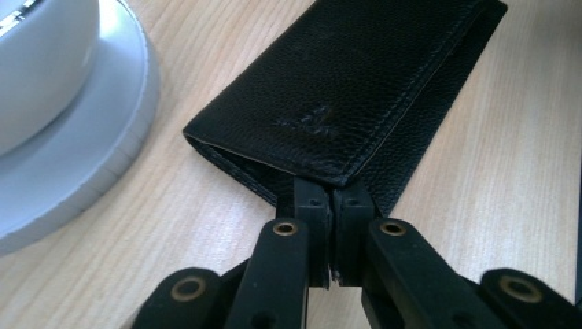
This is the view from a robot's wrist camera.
Is the surface at (x=394, y=195) in front of the surface at (x=341, y=203), as seen from the camera?
(A) Yes (B) No
(B) No
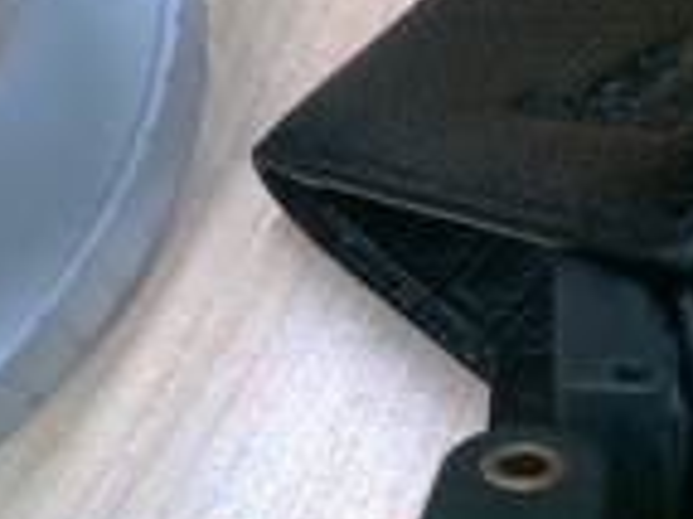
Is the surface at (x=598, y=249) in front of the surface at (x=36, y=351), as seen from the camera?
(A) No (B) Yes
(B) Yes
